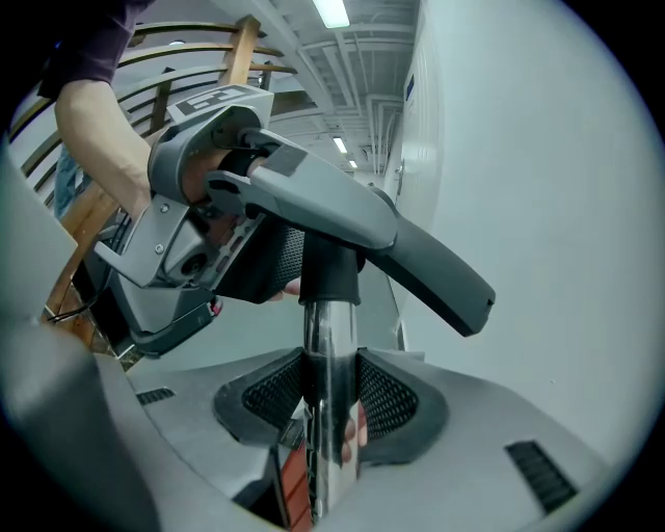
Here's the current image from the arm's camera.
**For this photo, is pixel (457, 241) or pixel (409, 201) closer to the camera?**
pixel (457, 241)

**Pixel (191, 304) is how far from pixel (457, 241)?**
50.2in

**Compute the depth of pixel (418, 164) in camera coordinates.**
33.0in

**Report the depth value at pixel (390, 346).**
32.7in

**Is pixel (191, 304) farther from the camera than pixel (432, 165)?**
yes

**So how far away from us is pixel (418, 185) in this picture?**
33.2in

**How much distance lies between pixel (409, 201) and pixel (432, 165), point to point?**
16.7in

